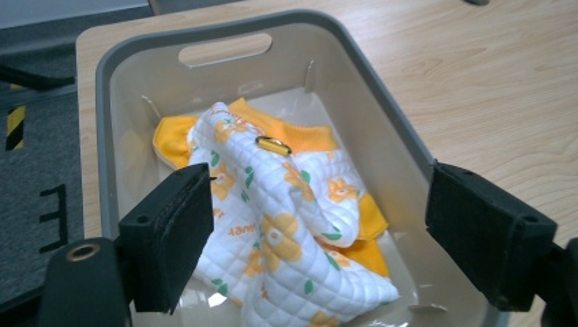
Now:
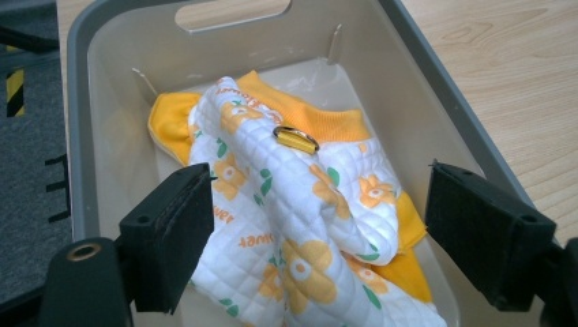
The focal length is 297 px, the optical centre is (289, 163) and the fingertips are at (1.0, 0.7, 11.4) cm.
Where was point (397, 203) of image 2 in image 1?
[359, 200]
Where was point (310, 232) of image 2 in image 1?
[281, 207]
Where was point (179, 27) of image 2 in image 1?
[181, 63]
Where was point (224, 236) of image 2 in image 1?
[216, 228]
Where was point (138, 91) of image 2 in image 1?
[145, 115]
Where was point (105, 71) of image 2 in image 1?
[121, 97]
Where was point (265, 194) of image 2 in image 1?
[248, 186]
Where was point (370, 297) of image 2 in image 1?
[330, 261]
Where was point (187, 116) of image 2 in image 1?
[186, 135]
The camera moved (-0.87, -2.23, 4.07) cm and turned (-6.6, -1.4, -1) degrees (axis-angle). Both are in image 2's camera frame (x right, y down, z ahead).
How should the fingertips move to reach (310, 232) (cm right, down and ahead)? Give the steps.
Match in image 1: (281, 207)
Lens distortion: small
Without the rotation = (281, 207) rotated by (6.6, 1.4, 1) degrees = (288, 172)
Parallax in y = 172 - 232 = -60 px
Pixels from centre = 172 - 163 = 9 px
Depth = (focal length × move down - pixels from centre × move ahead) / parallax = (297 × (-2.23) - 9 × 4.07) / (-60) = (-662.31 - 36.63) / (-60) = -698.94 / (-60) = 11.6 cm
Right of the camera = (x - centre x) × depth / focal length = (310 - 289) × 11.6 / 297 = 0.8 cm
Down from the camera = (y - centre y) × depth / focal length = (232 - 163) × 11.6 / 297 = 2.7 cm
Offset = (right, down, depth) - fingertips = (0.8, 2.7, 11.6) - (1.0, 0.7, 11.4) = (-0.2, 2.0, 0.2) cm
Would the fingertips close on that exact spot? no
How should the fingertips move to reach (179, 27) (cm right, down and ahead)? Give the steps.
Match in image 1: (181, 63)
Lens distortion: small
Without the rotation = (181, 63) rotated by (6.6, 1.4, 1) degrees = (186, 22)
Parallax in x = 186 - 179 = 7 px, too small to triangulate
Estimated depth ≈ 20.5 cm
Right of the camera ≈ -7.7 cm
Down from the camera ≈ -9.5 cm
Offset = (right, down, depth) - fingertips = (-7.7, -9.5, 20.5) - (1.0, 0.7, 11.4) = (-8.7, -10.2, 9.1) cm
Would the fingertips close on that exact spot? no
